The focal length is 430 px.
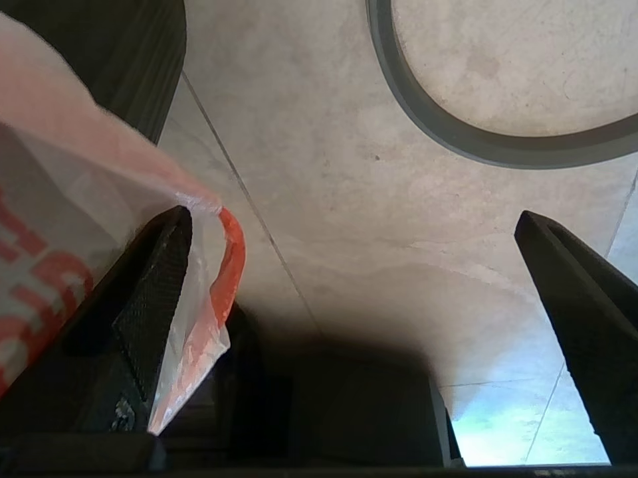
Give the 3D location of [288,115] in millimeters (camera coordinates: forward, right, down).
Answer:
(294, -22, -85)

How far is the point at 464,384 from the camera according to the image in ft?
2.080

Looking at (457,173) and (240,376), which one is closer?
(457,173)

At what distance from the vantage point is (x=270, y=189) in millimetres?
347

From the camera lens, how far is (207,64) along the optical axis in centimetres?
26.9

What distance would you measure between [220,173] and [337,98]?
11.0 cm

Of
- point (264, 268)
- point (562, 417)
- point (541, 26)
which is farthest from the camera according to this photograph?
point (562, 417)

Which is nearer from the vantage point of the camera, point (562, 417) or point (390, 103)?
point (390, 103)

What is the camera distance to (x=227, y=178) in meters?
0.338

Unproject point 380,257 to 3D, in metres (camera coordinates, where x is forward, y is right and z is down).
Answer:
(0.414, 0.059, 0.018)

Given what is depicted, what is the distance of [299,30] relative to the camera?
0.251m

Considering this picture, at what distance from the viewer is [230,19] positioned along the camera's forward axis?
248 millimetres

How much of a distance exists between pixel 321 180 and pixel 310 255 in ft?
0.321

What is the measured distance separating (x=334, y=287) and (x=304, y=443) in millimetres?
157

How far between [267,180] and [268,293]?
0.164m

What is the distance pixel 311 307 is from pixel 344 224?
0.466 feet

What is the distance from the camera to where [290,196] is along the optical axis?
1.156 feet

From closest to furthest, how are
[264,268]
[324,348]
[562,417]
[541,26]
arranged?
1. [541,26]
2. [264,268]
3. [324,348]
4. [562,417]

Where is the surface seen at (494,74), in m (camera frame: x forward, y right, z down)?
(0.268, 0.110, -0.104)

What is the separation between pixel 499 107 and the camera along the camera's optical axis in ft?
0.940

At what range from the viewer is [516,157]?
30.5cm

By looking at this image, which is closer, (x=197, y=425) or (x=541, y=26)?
(x=541, y=26)

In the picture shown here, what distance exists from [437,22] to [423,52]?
0.059 feet
